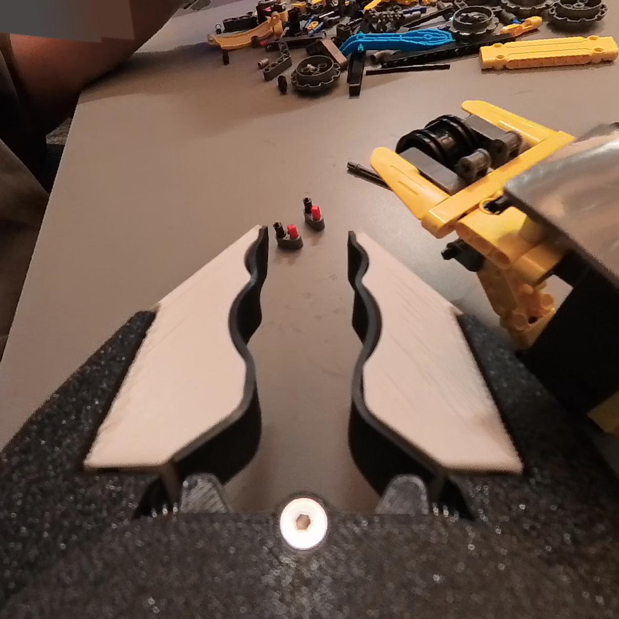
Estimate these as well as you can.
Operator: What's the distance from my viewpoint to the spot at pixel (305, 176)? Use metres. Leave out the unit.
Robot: 0.256
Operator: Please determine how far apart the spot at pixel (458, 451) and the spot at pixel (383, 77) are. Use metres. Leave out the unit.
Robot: 0.313
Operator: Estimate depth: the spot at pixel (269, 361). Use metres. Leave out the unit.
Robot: 0.197
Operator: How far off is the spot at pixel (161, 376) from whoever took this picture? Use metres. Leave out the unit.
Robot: 0.080
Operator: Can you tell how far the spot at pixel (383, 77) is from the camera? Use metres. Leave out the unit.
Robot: 0.298
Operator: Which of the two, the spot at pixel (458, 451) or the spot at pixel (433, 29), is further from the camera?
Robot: spot at pixel (433, 29)
